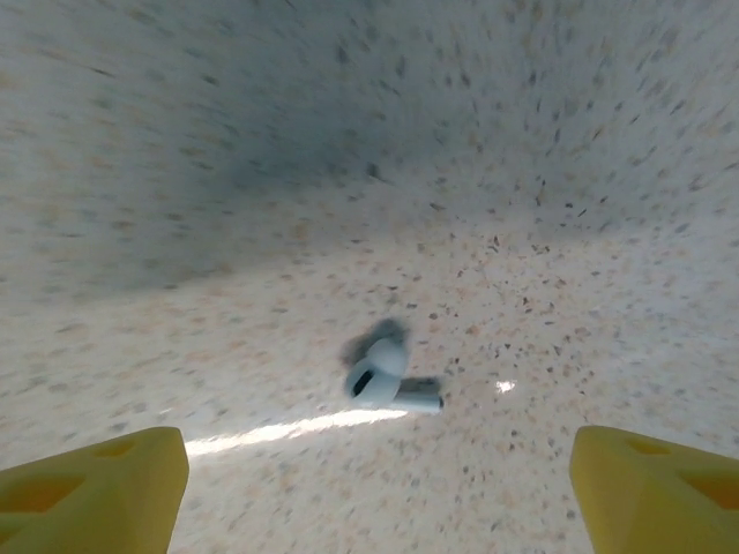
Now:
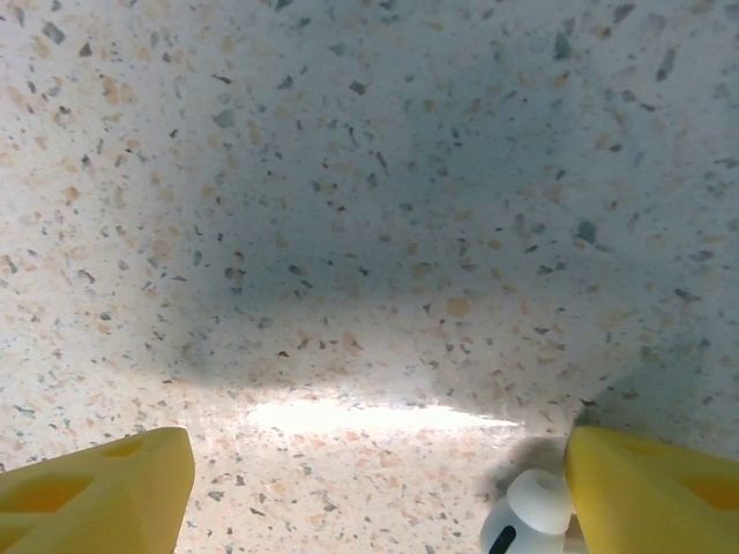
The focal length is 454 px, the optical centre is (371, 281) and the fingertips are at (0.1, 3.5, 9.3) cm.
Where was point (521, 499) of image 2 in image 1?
[376, 355]
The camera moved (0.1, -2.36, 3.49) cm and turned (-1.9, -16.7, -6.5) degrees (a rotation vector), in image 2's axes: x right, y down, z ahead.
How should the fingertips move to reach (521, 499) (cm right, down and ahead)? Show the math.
Same point in image 1: (376, 355)
Lens distortion: small
Without the rotation = (376, 355) rotated by (1.9, 16.7, 6.5) degrees = (504, 350)
Disparity in y = 350 - 499 = -149 px
Pixels from centre = 350 - 281 = 69 px
Depth = (focal length * move down - pixels from centre * move ahead) / disparity = (454 * (-2.36) - 69 * 3.49) / (-149) = (-1071.44 - 240.81) / (-149) = -1312.25 / (-149) = 8.8 cm
Right of the camera = (x - centre x) * depth / focal length = (521 - 371) * 8.8 / 454 = 2.9 cm
Down from the camera = (y - centre y) * depth / focal length = (499 - 281) * 8.8 / 454 = 4.2 cm
Offset = (right, down, depth) - fingertips = (2.9, 4.2, 8.8) - (0.1, 3.5, 9.3) = (2.8, 0.7, -0.5) cm
Between the fingers? maybe
